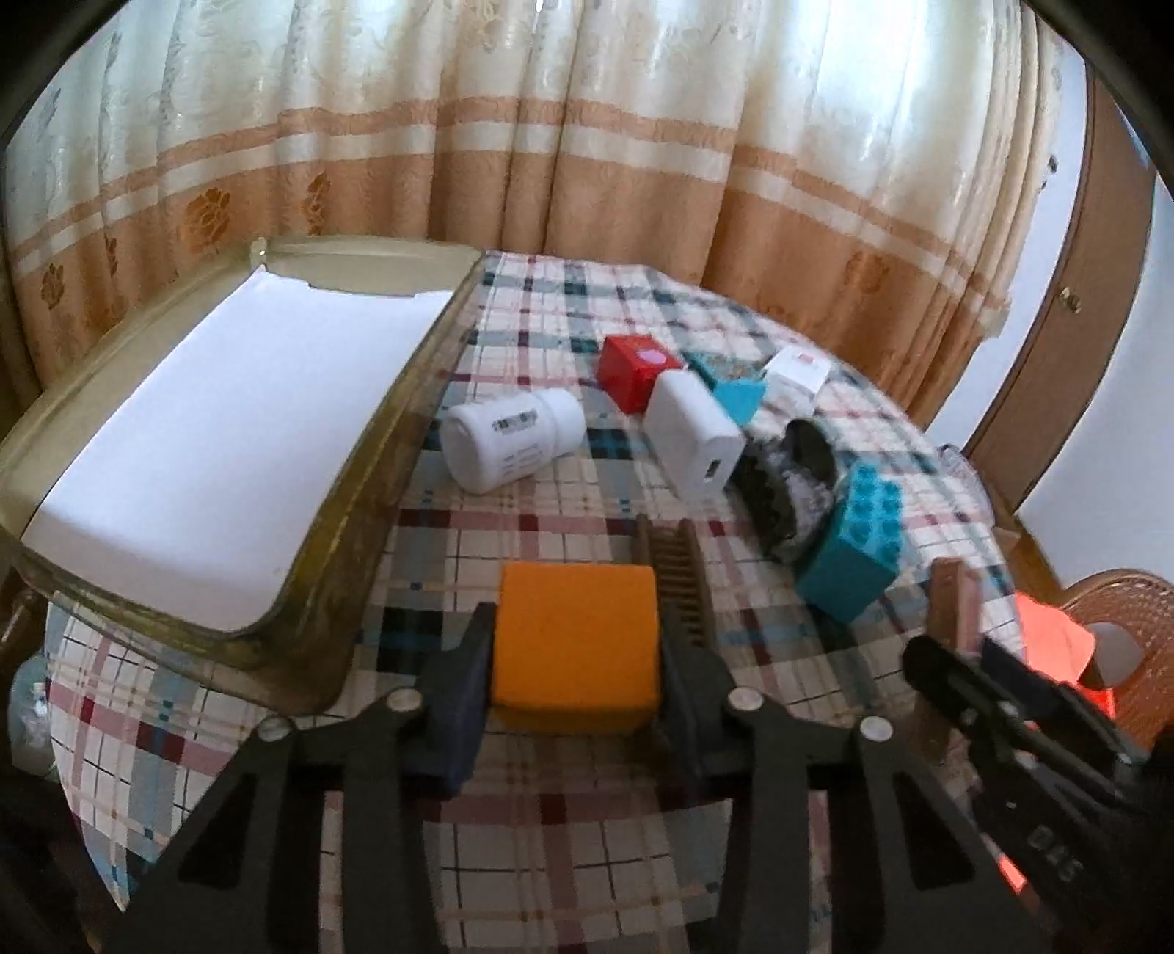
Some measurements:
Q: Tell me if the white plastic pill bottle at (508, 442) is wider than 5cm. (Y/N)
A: N
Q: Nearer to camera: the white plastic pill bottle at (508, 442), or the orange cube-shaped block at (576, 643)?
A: the orange cube-shaped block
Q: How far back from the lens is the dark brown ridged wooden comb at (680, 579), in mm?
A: 153mm
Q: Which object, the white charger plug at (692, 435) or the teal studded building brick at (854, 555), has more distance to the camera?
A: the white charger plug
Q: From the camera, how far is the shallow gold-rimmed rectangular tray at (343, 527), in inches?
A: 4.2in
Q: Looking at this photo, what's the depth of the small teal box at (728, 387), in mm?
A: 230mm
